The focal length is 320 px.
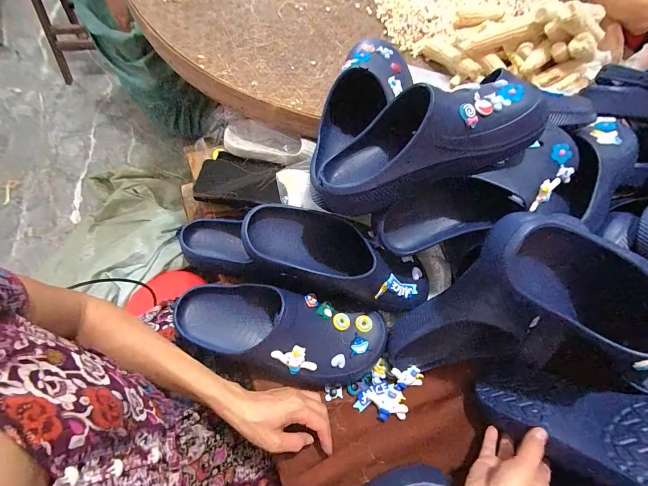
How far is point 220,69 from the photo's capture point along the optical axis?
67.9 cm

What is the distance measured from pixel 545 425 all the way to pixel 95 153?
1.861 metres

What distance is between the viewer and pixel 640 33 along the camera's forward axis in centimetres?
78.7

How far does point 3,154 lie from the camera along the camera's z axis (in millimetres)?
1549

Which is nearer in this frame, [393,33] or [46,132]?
[393,33]

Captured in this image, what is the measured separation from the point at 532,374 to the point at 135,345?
53.0cm

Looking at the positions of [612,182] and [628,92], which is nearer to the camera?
[612,182]

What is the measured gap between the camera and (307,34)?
0.764 metres

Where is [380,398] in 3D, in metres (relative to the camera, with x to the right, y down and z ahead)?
(0.081, 0.223, 0.463)

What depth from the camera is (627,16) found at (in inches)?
30.61

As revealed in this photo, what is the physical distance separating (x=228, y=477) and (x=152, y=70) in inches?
51.14

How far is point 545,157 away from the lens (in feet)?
1.361

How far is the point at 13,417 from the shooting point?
7.63 inches

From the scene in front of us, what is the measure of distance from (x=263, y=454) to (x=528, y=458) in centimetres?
36.4

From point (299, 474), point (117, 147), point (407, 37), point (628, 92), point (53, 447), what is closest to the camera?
point (53, 447)

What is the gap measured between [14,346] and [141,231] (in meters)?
0.920

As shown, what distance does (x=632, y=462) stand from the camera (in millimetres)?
326

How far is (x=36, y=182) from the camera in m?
1.411

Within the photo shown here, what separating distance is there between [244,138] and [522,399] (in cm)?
59.9

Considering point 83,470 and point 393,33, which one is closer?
point 83,470

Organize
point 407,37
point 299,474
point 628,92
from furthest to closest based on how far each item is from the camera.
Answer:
point 407,37 → point 628,92 → point 299,474

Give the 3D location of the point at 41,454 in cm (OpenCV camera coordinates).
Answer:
(-17.6, 13.2, 20.1)

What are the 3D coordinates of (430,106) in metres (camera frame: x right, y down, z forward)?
(0.106, -0.137, 0.321)
